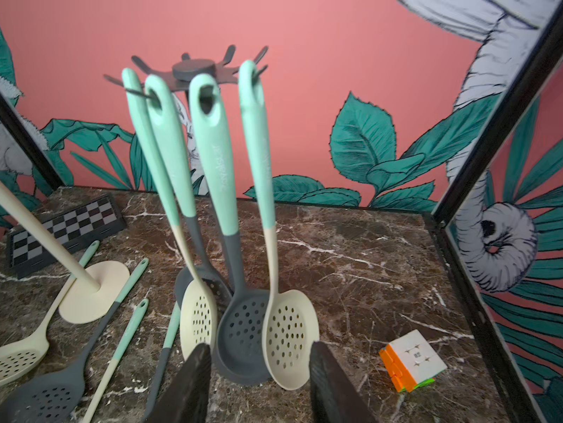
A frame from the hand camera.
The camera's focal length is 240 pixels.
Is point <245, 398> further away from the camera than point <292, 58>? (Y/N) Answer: N
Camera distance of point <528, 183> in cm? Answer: approx. 48.1 cm
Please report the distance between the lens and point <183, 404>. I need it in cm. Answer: approx. 5.9 cm
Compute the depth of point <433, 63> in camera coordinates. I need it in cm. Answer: approx. 49.5 cm
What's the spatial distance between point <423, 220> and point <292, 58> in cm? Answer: approx. 50.0 cm
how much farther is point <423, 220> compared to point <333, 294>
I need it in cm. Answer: approx. 17.5 cm
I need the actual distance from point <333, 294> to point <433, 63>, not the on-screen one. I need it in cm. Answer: approx. 46.1 cm
